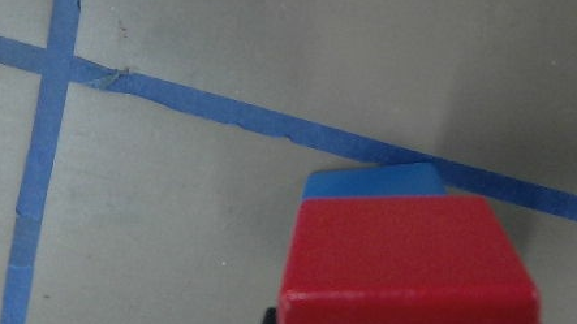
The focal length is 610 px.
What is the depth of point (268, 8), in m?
0.214
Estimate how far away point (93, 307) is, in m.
0.244
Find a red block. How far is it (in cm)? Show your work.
Location: (408, 319)
Endpoints: (278, 314), (537, 314)
Size in the image = 537 - 278 = 259 px
True size: about 4.9 cm
Depth = focal length * true size / size in the image = 610 * 4.9 / 259 = 11.5 cm
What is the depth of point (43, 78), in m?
0.221
